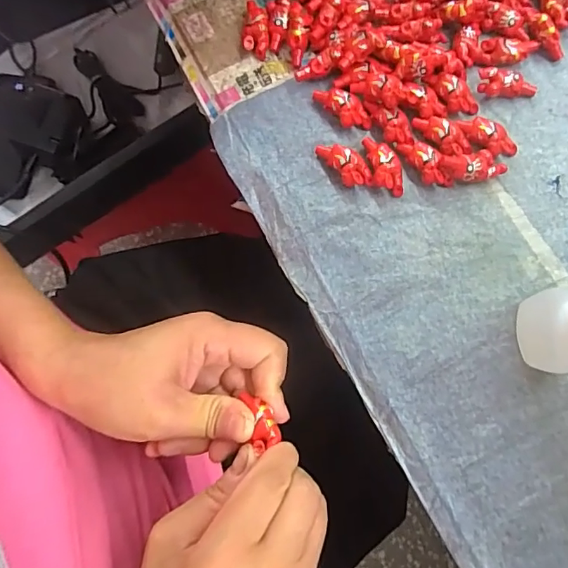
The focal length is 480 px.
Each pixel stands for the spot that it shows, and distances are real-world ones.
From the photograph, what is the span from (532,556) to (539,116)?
0.886 feet

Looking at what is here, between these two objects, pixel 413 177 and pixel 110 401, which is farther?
pixel 413 177

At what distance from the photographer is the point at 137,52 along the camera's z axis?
2.207ft

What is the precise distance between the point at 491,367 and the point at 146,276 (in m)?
0.310

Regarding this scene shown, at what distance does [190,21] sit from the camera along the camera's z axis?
0.352m

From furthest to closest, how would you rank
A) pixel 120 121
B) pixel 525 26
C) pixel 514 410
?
1. pixel 120 121
2. pixel 525 26
3. pixel 514 410

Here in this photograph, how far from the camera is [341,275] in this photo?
29.9cm

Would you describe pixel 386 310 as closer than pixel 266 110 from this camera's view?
Yes

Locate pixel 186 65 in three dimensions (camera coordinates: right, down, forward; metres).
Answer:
(-0.065, -0.159, 0.354)

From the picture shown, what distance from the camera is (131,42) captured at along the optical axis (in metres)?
0.676

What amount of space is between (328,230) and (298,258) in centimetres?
2.6

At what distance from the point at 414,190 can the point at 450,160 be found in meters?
0.030

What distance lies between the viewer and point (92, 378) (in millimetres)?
271

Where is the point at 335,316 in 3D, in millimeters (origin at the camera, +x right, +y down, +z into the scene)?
(35, 19, 296)

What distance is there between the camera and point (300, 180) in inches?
12.28

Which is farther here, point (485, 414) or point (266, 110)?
point (266, 110)

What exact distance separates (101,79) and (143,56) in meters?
0.066

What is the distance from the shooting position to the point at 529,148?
287 millimetres

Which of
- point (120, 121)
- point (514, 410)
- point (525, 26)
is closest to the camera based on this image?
point (514, 410)

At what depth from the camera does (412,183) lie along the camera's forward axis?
0.980 feet

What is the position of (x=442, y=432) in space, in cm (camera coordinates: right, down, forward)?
(9.5, 8.6, 27.1)

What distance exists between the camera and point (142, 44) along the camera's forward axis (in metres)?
0.674

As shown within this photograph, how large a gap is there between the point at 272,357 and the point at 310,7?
0.238 meters
